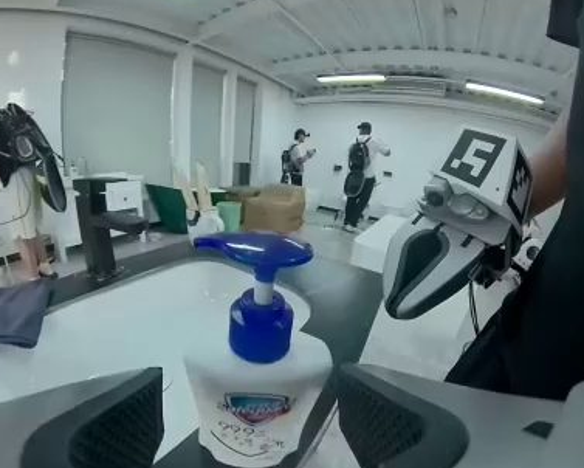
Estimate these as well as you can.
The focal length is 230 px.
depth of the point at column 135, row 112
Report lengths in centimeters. 251.3cm or so.
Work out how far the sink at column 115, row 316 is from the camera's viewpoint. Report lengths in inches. Estimated at 12.3in.
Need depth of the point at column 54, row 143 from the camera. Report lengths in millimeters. 1696mm from the camera.
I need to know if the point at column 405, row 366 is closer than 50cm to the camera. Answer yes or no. No
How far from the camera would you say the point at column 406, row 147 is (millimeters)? I'd estimate 3962mm.
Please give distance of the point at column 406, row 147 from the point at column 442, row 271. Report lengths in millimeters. Around 4498mm.
